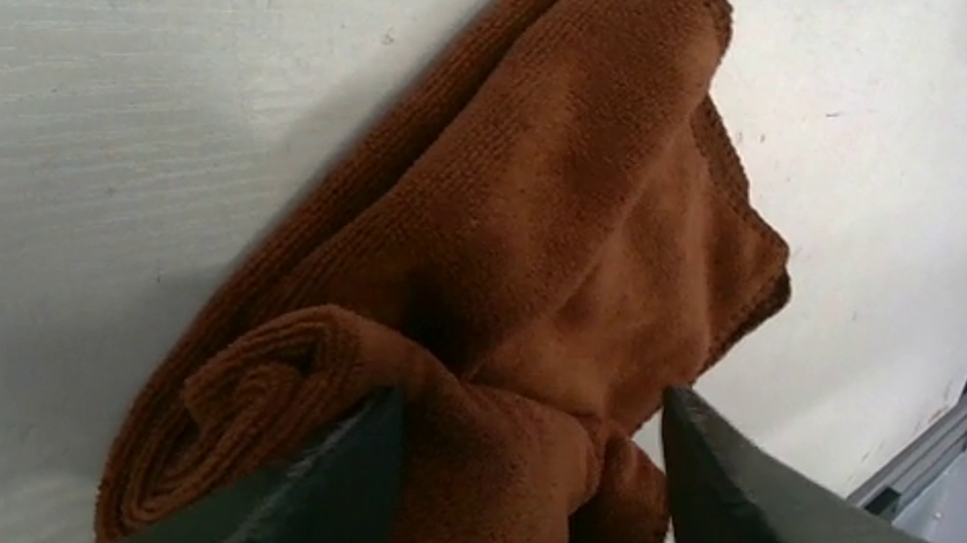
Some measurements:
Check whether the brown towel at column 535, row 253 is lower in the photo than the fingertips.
no
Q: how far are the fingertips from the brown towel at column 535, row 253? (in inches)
approximately 1.3 in
